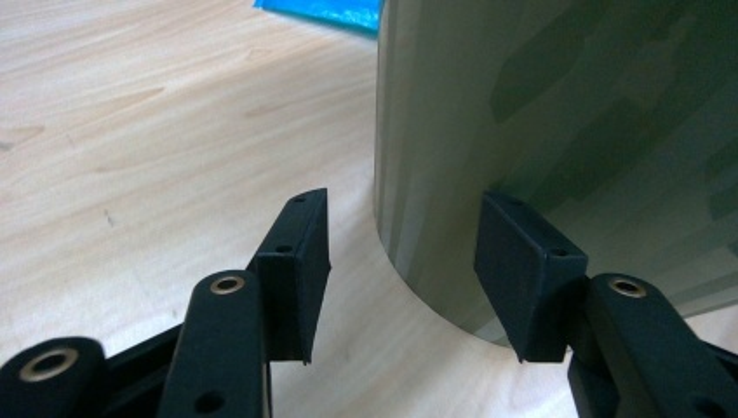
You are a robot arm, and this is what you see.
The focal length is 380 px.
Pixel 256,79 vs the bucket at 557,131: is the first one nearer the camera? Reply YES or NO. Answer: NO
